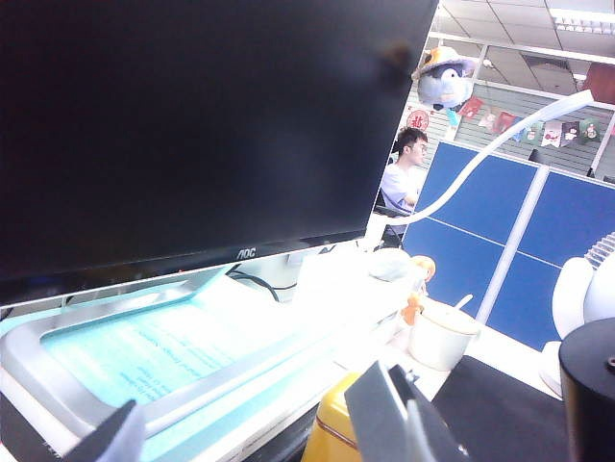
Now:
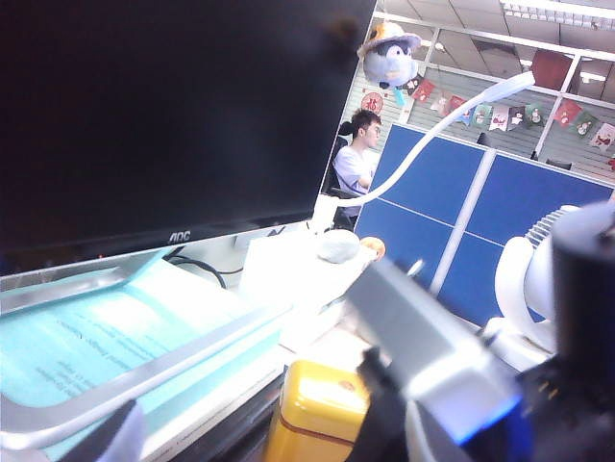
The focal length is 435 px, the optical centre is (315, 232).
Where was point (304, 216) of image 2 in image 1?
[356, 234]
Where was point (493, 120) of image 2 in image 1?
[545, 136]
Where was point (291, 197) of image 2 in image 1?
[346, 216]
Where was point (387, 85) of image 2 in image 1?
[441, 106]
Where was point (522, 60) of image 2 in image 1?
[575, 74]
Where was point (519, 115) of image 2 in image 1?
[573, 131]
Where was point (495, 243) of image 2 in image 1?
[549, 263]
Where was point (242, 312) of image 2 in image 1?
[299, 327]
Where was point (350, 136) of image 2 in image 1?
[396, 154]
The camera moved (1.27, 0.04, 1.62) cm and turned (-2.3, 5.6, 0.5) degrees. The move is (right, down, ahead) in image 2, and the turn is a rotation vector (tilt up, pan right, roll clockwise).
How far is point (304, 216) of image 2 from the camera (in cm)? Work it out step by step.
Match in image 1: (356, 234)
Lens distortion: small
Without the rotation = (356, 234) rotated by (2.3, -5.6, -0.5) degrees = (313, 216)
Shift in x = 313 − 304 = 9 px, too small to triangulate
Depth by eye ≈ 55.7 cm
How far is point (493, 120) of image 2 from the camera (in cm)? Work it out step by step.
Match in image 1: (545, 136)
Lens distortion: small
Without the rotation = (545, 136) rotated by (2.3, -5.6, -0.5) degrees = (494, 121)
Shift in x = 494 − 493 = 1 px, too small to triangulate
Depth by eye ≈ 448.9 cm
